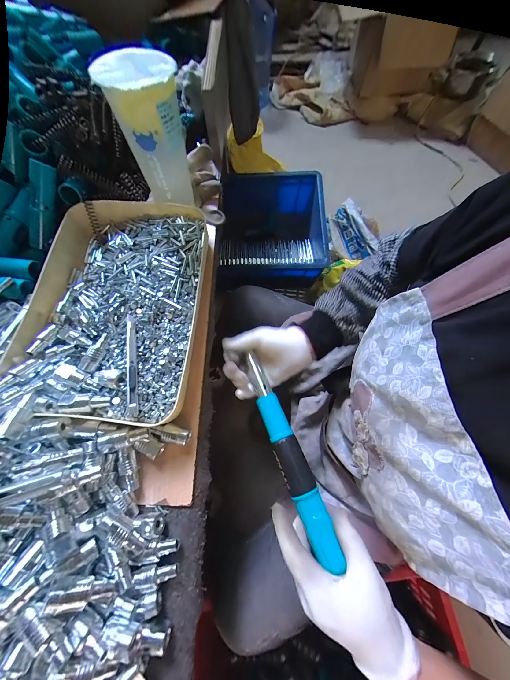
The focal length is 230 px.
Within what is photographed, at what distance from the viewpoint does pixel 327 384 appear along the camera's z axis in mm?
386

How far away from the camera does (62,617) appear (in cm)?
19.3

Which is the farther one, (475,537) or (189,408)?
(189,408)

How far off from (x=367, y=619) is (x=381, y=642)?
0.018m

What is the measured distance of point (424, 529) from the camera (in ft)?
0.614

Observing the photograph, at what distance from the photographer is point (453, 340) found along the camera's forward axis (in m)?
0.182

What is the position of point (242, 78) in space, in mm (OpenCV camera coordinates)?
(-33, -684, 589)

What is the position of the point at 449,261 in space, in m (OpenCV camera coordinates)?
(0.170, -0.068, 0.197)

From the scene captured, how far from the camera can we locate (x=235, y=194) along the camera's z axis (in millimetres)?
731

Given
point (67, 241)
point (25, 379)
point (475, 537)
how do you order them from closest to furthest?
1. point (475, 537)
2. point (25, 379)
3. point (67, 241)

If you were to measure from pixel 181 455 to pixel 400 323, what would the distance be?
29.4cm

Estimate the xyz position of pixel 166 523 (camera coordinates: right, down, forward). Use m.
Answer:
(-0.103, 0.215, 0.264)

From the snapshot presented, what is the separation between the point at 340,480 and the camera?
38.7 centimetres

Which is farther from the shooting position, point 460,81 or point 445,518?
point 460,81

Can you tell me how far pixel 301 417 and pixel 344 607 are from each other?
300 millimetres

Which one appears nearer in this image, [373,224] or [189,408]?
[189,408]

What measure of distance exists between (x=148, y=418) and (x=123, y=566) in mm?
142

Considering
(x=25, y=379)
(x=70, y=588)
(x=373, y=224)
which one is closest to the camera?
(x=70, y=588)

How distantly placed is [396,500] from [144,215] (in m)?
0.501

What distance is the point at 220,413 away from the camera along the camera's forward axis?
2.536ft

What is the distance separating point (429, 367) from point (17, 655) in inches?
16.07

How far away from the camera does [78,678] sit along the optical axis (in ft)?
0.605

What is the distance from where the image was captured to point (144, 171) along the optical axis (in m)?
0.320
